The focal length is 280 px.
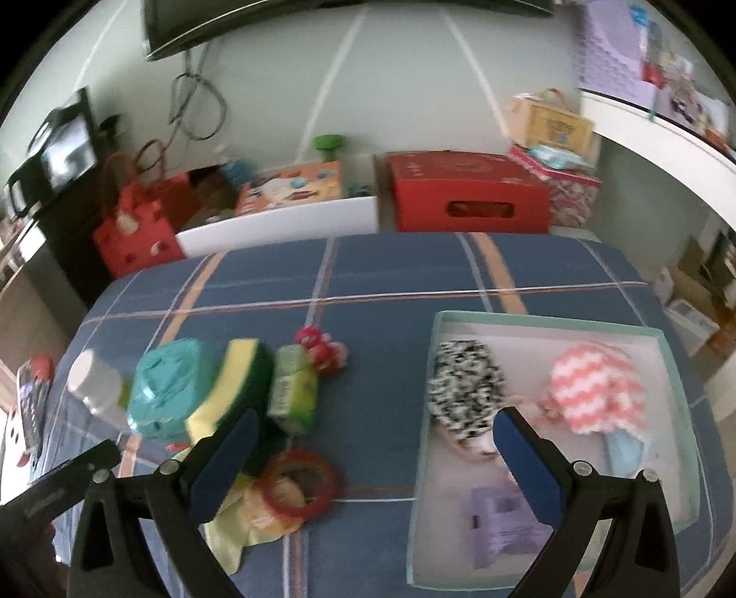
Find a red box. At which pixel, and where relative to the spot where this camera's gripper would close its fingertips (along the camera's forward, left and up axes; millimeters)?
(468, 198), offset (351, -183, 278)

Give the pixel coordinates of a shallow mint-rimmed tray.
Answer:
[542, 322]

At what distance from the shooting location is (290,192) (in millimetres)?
516

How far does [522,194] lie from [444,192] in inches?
6.75

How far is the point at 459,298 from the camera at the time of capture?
0.315 metres

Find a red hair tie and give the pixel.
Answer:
[322, 349]

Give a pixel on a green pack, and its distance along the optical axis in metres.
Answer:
(295,391), 0.203 metres

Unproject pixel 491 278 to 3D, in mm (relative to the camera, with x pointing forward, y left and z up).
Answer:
(334, -152, 58)

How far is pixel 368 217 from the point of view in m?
0.458

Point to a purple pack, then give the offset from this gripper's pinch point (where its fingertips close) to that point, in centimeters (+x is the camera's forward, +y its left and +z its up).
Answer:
(501, 520), offset (0.9, -8.3, -9.1)

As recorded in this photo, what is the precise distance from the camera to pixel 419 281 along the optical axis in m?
0.341

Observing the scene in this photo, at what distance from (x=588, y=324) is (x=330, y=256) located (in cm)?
34.3

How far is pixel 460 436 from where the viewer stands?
0.186 m

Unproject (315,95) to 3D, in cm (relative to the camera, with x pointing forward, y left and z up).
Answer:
(51.8, 14.1, 56.6)

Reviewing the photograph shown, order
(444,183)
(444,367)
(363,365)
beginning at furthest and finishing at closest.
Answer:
(444,183), (363,365), (444,367)

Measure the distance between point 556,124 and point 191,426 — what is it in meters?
0.854

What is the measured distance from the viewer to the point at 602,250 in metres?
0.370

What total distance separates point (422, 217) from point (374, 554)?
510mm

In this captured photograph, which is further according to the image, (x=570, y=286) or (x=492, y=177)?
(x=492, y=177)

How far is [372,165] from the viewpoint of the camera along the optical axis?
0.656 m

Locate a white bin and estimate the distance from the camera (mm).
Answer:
[281,225], 457 mm

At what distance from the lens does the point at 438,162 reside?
0.550 m

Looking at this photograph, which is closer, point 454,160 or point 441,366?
point 441,366
